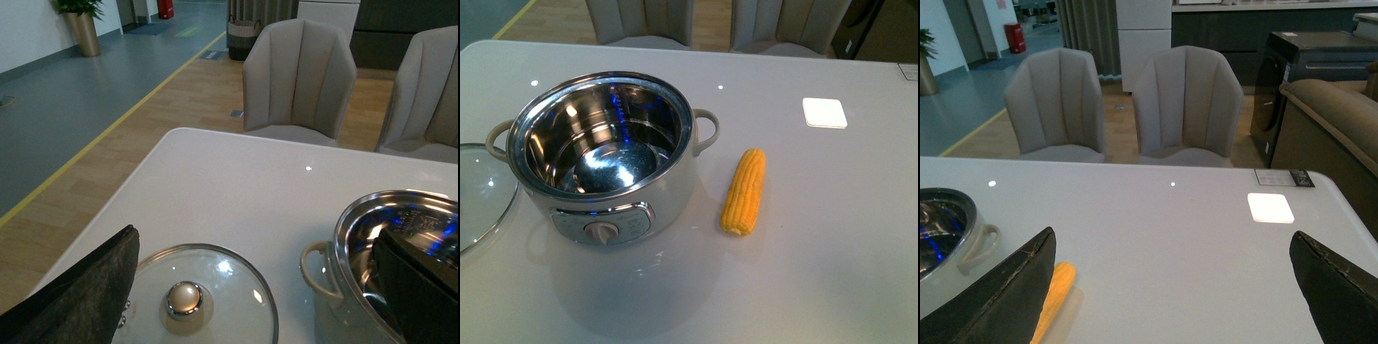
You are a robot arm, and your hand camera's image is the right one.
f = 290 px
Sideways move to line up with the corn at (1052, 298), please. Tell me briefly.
My estimate is 15.0 centimeters left.

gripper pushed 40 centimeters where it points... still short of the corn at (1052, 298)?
no

